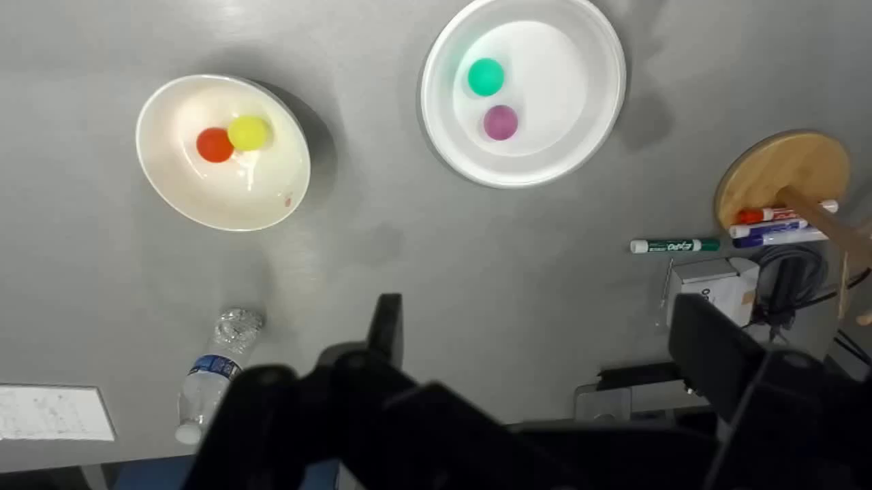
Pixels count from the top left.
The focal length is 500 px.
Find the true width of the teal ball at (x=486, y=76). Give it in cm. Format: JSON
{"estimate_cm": 3.9}
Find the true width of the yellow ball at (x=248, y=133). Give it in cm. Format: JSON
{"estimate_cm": 4.5}
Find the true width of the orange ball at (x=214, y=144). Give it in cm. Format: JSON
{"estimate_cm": 3.6}
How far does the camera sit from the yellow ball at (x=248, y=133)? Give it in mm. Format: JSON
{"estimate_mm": 535}
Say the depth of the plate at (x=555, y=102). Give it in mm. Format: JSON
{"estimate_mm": 575}
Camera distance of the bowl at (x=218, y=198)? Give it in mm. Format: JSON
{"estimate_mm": 584}
